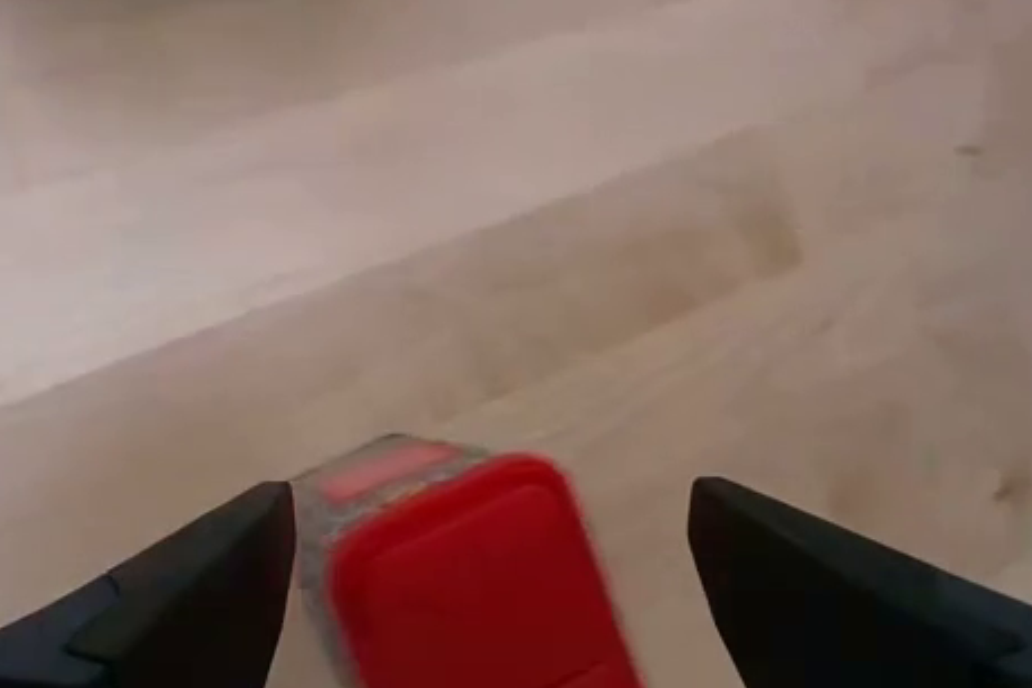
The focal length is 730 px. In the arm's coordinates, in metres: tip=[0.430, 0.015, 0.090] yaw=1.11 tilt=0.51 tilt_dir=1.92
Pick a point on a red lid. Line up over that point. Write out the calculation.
Red lid: pixel (471, 596)
Where the gripper would land: (433, 500)
Offset right in the picture ≈ 0.005 m
Offset up in the picture ≈ -0.017 m
Picture right, in the arm's axes = (cos(yaw), sin(yaw)) = (cos(1.11), sin(1.11)) = (0.445, 0.896)
Picture up, in the arm's axes = (-sin(yaw), cos(yaw)) = (-0.896, 0.445)
Move = offset right × picture right + offset up × picture up = 0.005 × (0.445, 0.896) + (-0.017) × (-0.896, 0.445) = (0.017, -0.003) m
New position = tip + move = (0.430, 0.015) + (0.017, -0.003) = (0.447, 0.012) m
Distance to move = √(0.017² + (-0.003)²) = 0.017 m
Lined up already (within 0.02 m)? 0.017 < 0.02, so yes
